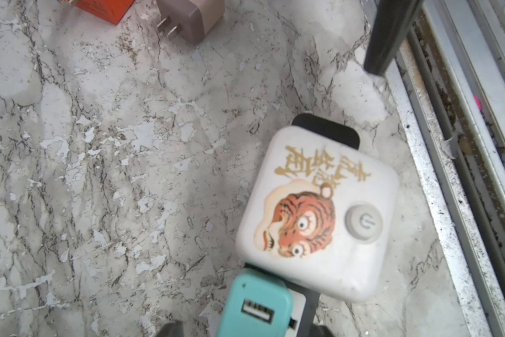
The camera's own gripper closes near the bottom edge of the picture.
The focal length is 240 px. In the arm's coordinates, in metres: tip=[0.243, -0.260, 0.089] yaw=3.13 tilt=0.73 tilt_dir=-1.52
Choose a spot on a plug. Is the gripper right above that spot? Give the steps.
Plug: pixel (191, 5)
Spot straight below the gripper: (250, 305)
Error right in the picture ~ -0.045 m
Error up in the picture ~ 0.219 m
Picture right, in the arm's axes = (cos(yaw), sin(yaw)) = (cos(3.13), sin(3.13)) = (-1.000, 0.012)
Picture up, in the arm's axes = (-sin(yaw), cos(yaw)) = (-0.012, -1.000)
Move = error right * picture right + error up * picture up = -0.045 * (-1.000, 0.012) + 0.219 * (-0.012, -1.000) = (0.042, -0.220) m
New position = tip + move = (0.243, -0.260) + (0.042, -0.220) = (0.285, -0.480) m
Distance to move = sqrt(0.042**2 + (-0.220)**2) = 0.224 m
Lined up (within 0.02 m)? 0.224 >= 0.02, so no
